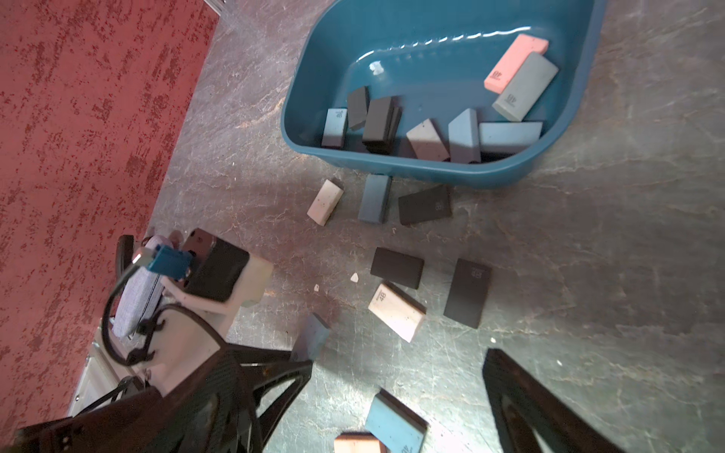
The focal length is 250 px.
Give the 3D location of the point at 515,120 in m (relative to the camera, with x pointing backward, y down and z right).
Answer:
(-0.204, -0.076, 0.127)

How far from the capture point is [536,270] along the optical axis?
182 mm

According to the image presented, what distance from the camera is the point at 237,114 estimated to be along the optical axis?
1.456ft

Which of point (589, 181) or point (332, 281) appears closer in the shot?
point (589, 181)

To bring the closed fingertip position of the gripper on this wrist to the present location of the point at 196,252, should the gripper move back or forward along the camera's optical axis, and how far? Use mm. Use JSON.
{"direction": "forward", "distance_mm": 49}

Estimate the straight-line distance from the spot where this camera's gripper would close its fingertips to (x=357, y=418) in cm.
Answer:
16.8

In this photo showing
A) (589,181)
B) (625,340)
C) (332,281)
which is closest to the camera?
(625,340)

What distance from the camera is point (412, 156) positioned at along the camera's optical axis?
0.25 meters

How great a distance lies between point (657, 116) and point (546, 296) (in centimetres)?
13.2

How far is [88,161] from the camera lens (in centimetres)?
48.3

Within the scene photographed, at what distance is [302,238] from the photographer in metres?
0.30

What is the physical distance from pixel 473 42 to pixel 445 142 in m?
0.10

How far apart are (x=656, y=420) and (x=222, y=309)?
250mm

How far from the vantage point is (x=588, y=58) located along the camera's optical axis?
137 mm

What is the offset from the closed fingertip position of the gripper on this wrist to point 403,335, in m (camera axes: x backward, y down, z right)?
(-0.115, 0.036, 0.037)

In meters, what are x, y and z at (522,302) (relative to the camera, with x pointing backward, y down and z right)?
(-0.182, 0.054, 0.119)

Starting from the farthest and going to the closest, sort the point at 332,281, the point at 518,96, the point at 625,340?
the point at 332,281 → the point at 518,96 → the point at 625,340

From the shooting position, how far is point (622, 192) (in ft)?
0.55

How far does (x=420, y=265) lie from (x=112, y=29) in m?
0.70

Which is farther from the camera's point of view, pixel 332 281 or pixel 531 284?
pixel 332 281

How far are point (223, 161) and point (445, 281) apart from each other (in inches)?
15.70

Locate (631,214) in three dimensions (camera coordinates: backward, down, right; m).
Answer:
(-0.164, -0.005, 0.177)

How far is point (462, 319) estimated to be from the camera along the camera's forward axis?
191mm

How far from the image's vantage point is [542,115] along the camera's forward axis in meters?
0.20

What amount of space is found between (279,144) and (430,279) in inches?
10.72

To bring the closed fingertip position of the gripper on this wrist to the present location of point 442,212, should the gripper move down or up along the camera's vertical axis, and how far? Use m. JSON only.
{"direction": "up", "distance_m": 0.059}

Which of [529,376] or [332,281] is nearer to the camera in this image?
[529,376]
